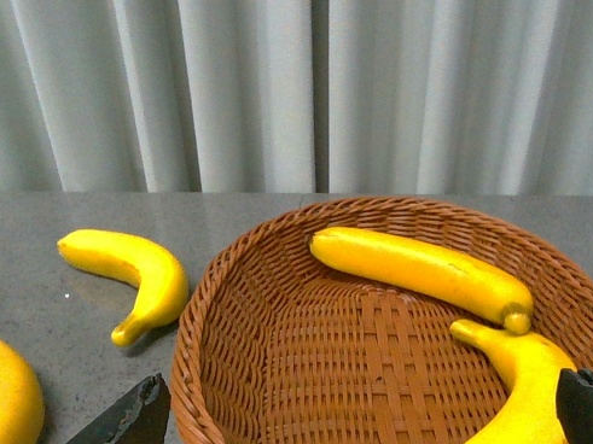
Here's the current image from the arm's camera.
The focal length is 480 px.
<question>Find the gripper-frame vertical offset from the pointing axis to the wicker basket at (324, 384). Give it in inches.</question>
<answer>Down by 6 inches.</answer>
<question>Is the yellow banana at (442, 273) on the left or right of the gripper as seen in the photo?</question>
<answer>Right.</answer>
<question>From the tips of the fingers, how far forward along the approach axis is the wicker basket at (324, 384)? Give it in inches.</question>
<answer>About 6 inches.</answer>
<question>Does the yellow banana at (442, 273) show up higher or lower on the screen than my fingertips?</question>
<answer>Higher.</answer>
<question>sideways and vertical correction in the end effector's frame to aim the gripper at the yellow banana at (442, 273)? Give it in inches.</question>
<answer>Right by 4 inches and down by 4 inches.</answer>
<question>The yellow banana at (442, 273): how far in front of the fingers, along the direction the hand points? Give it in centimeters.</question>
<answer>About 25 centimeters.</answer>
